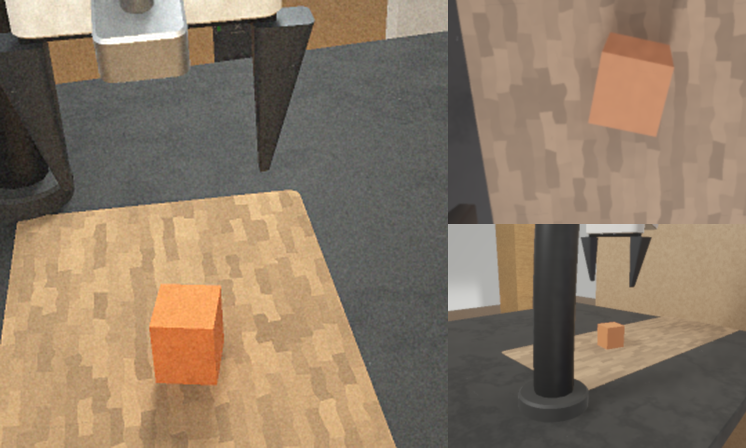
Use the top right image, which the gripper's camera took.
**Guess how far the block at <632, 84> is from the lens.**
21.3 cm

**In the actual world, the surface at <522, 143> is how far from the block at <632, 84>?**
11.2 cm

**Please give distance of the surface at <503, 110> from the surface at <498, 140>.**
2.4 cm

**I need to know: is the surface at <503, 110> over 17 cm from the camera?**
Yes

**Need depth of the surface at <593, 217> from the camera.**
31.0 cm

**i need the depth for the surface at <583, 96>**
27.0 cm

